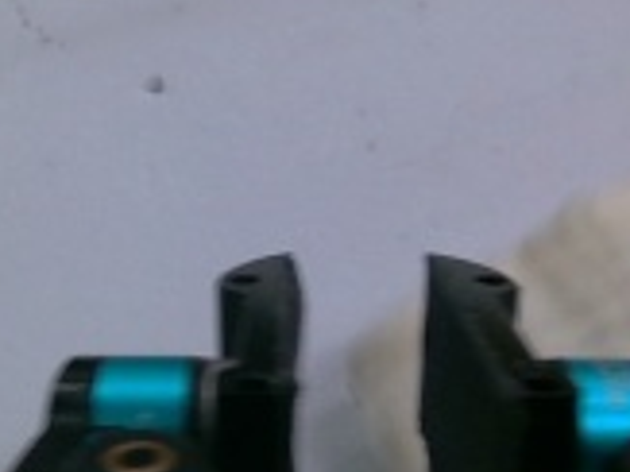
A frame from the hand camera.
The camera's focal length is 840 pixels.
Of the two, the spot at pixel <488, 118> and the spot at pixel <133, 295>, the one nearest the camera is the spot at pixel <133, 295>.
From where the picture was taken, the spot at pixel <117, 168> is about 0.203 meters away.
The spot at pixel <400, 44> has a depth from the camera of 0.242 meters.
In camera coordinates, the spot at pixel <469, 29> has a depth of 0.249 meters.
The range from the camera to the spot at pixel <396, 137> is 0.218 meters.
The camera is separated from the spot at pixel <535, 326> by 0.184 meters.
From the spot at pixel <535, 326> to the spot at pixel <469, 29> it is 0.102 meters.
